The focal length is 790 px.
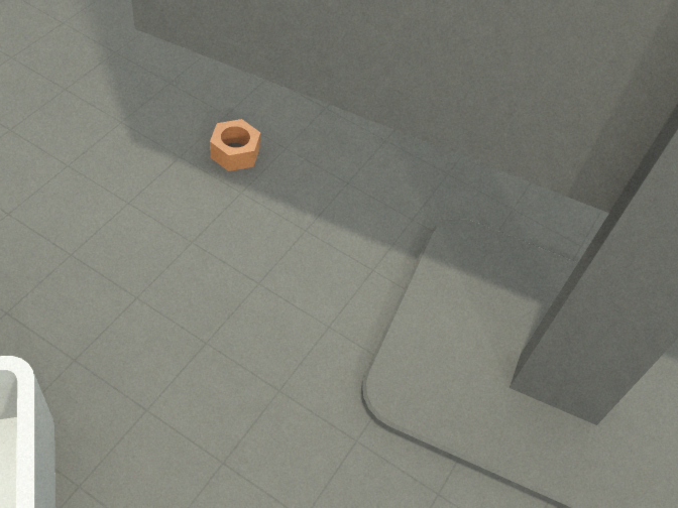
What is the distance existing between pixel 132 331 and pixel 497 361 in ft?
0.736

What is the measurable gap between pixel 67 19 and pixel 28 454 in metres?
0.396

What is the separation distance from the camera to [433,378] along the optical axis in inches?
18.76

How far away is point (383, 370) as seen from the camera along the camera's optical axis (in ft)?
1.561

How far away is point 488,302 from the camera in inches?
20.22

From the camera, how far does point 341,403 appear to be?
47.1cm

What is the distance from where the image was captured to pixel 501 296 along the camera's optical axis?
51.8 cm

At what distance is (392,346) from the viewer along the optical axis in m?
0.486

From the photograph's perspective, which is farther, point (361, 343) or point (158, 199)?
point (158, 199)

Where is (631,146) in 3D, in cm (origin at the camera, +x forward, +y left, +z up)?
(34.8, -12.8, 4.7)

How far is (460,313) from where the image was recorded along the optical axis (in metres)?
0.506

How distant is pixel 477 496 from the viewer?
1.468 feet

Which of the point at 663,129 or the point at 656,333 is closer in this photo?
the point at 663,129

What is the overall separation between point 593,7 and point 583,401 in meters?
0.239

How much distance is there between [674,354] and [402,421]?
188mm

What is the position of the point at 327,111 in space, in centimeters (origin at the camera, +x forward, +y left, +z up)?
(61.3, 0.9, 11.0)

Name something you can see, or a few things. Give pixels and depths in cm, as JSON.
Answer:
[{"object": "nut", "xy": [235, 135], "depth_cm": 57.7}]

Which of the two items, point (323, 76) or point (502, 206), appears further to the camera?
point (502, 206)
